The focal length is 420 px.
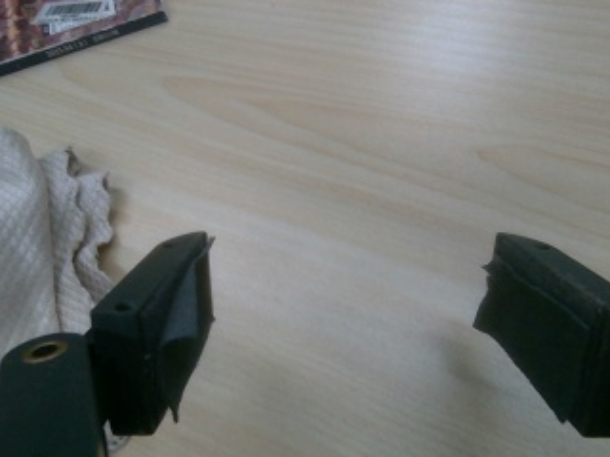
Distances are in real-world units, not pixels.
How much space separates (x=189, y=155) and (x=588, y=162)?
0.154 metres

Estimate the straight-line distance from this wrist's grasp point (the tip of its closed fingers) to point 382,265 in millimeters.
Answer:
33

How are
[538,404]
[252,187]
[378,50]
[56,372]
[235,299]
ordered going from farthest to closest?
[378,50] > [252,187] > [235,299] > [538,404] > [56,372]

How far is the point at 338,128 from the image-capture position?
0.562ft

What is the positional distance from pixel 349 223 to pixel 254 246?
0.116ft

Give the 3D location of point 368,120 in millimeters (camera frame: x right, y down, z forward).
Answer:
(27, -45, 172)

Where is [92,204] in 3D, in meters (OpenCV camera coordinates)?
(-0.084, -0.009, 0.164)

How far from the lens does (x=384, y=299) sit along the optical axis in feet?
0.442

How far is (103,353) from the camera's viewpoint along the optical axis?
66mm

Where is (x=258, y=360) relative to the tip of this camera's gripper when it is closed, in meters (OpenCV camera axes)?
(-0.025, 0.033, 0.018)

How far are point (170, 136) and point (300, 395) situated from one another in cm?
12.1

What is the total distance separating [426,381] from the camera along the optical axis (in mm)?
121

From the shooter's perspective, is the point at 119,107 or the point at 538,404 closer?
the point at 538,404

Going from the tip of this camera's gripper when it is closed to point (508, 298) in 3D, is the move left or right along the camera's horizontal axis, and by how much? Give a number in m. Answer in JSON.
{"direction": "right", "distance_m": 0.032}

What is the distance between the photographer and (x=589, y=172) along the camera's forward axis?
0.485 feet

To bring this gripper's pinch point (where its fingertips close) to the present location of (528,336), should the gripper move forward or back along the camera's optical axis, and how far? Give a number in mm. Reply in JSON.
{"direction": "back", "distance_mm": 32}

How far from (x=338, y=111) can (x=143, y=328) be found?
0.442ft

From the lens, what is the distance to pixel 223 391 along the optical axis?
127 mm

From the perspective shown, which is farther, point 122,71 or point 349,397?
point 122,71

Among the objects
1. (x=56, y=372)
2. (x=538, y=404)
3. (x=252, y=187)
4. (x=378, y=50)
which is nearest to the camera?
(x=56, y=372)

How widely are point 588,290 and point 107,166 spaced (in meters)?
0.174

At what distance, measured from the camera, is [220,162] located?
170 millimetres

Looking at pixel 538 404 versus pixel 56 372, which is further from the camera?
pixel 538 404

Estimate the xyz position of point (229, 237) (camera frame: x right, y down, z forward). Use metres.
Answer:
(-0.028, 0.003, 0.153)

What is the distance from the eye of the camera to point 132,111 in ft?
0.625

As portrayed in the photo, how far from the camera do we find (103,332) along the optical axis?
2.54 inches

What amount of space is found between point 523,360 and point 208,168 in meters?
0.131
